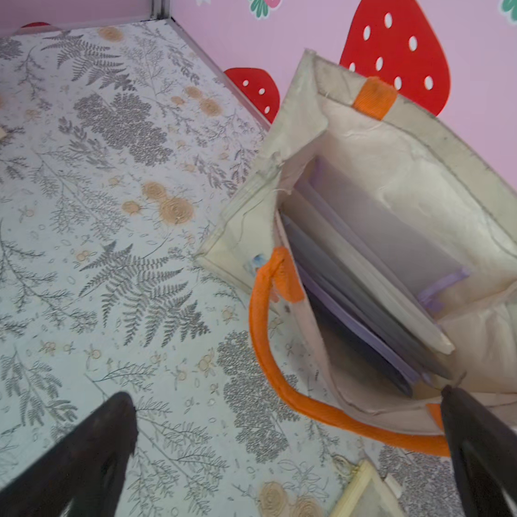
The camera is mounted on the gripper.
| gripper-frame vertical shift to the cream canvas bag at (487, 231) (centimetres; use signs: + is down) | +5.4 |
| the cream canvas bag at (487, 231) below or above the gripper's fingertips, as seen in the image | above |
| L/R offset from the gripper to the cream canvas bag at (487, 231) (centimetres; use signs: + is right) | +20.5 |
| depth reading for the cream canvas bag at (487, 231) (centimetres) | 32.2 |
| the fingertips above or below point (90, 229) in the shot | below |
